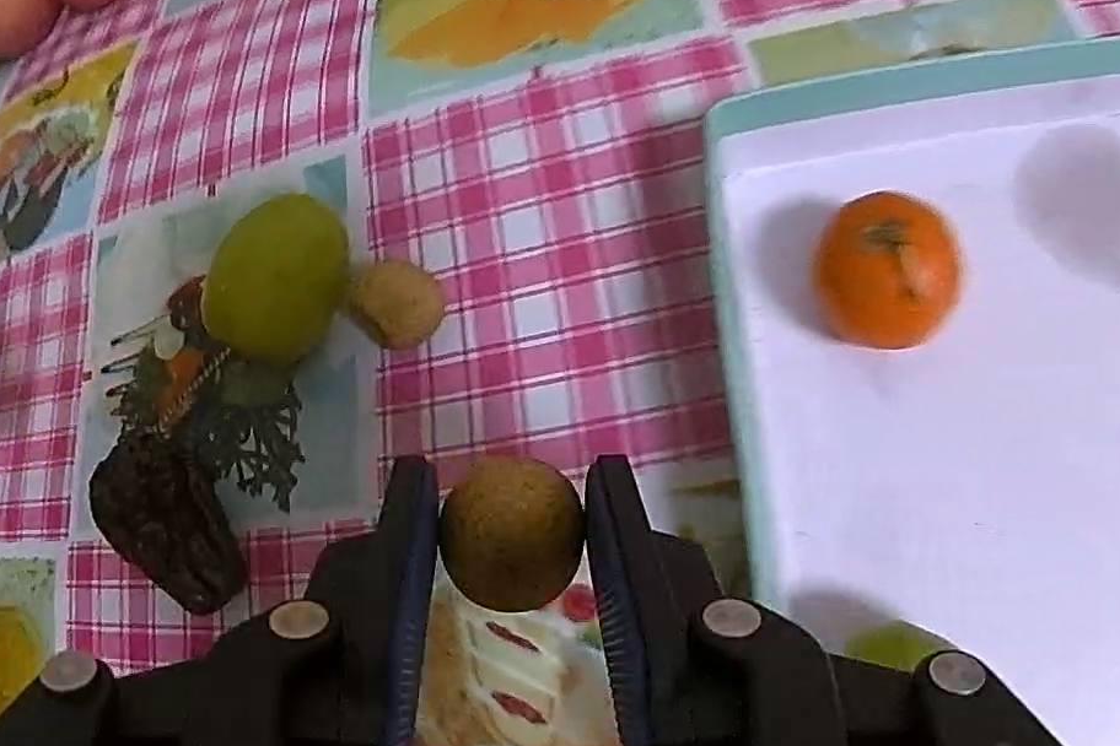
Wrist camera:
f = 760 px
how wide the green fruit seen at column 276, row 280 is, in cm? 3.8 cm
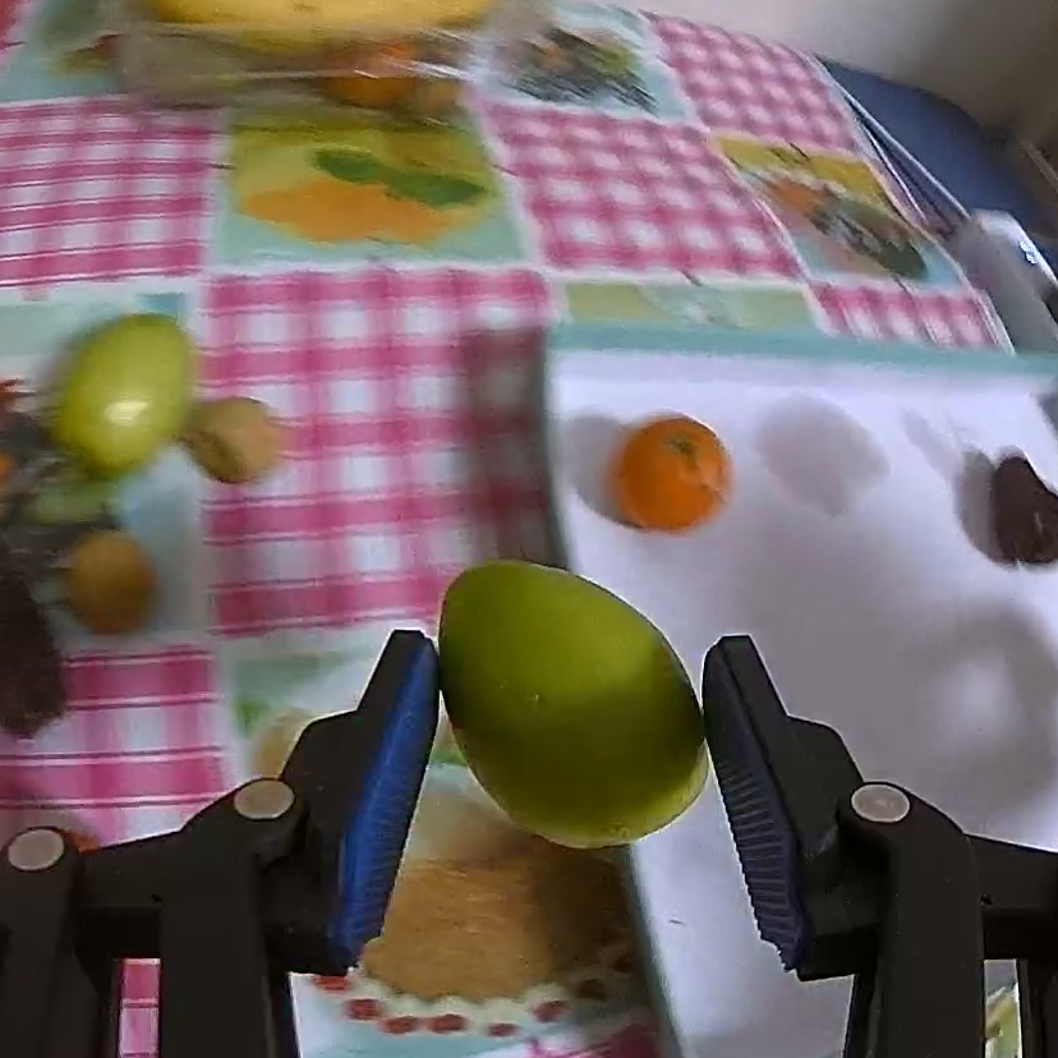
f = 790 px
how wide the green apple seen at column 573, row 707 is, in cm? 3.5 cm
